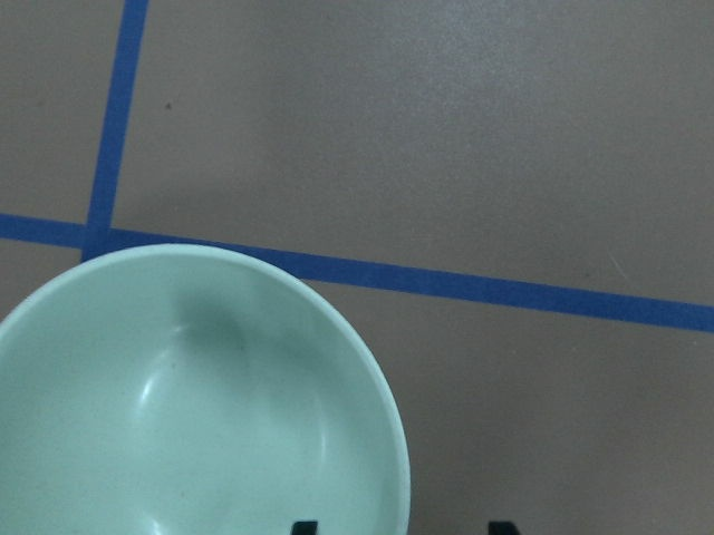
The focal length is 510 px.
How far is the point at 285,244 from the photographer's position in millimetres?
203

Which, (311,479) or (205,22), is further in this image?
(205,22)

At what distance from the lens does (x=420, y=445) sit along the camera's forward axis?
0.20 metres

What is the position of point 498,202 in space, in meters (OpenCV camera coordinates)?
(0.055, -0.025, 0.201)

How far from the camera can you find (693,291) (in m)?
0.20

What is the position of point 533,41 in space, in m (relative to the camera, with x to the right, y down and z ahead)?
(0.070, -0.088, 0.203)

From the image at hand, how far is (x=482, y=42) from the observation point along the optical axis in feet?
0.67

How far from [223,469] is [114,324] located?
6.7 centimetres

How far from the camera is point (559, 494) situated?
195mm

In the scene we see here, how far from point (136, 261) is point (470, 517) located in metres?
0.15

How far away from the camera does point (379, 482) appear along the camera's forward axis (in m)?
0.16

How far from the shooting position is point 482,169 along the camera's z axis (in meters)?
0.20

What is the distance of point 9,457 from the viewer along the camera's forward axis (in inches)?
6.35

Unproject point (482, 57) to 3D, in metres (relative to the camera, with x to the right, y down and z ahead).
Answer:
(0.050, -0.082, 0.203)

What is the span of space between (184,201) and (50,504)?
4.57 inches

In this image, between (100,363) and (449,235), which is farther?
(449,235)

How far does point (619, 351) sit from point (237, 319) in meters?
0.14

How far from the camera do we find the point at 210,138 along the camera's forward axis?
0.21 metres

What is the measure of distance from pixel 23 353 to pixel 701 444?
0.780 ft

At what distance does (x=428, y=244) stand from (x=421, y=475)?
0.292 feet
